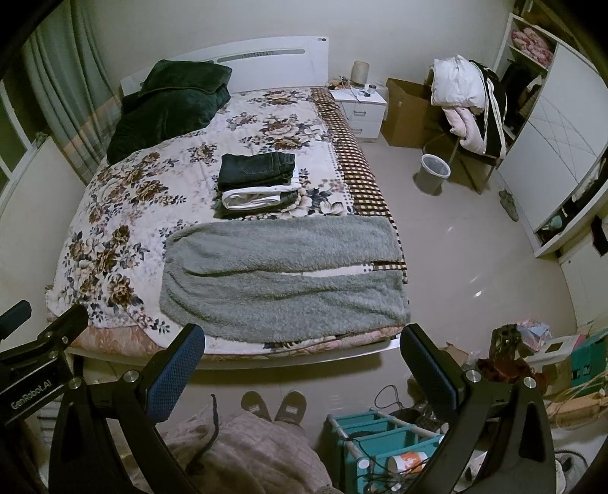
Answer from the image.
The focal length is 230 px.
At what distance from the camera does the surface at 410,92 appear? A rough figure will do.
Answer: Around 162 centimeters
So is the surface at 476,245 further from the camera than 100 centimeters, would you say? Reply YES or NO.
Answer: YES
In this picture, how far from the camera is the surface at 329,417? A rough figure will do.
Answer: Around 93 centimeters
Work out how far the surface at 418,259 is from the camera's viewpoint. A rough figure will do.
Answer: Around 138 centimeters
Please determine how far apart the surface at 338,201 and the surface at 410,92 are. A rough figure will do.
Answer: Around 178 centimeters
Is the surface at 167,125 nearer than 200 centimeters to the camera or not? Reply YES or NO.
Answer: YES
